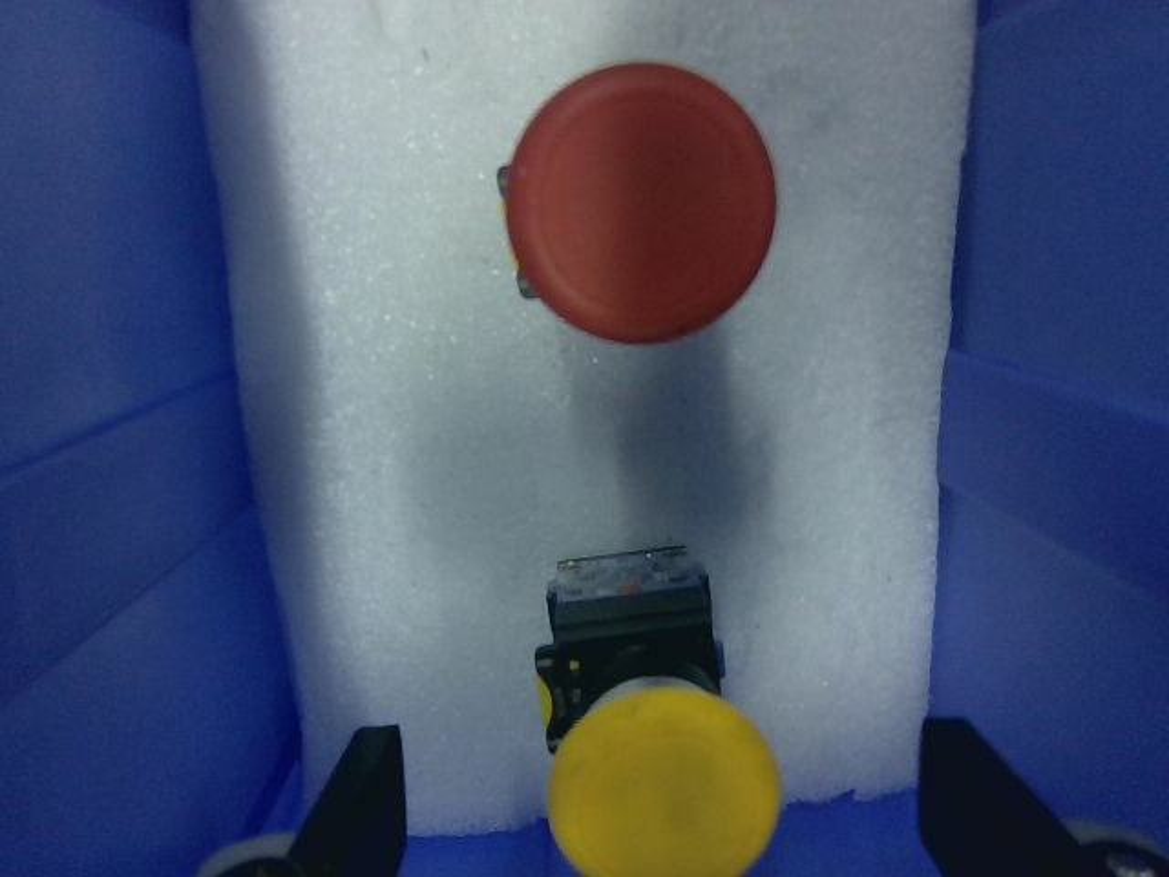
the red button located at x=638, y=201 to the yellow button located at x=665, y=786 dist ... 9 centimeters
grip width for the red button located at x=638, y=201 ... 4 centimeters
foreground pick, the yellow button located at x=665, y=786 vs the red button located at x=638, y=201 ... the red button
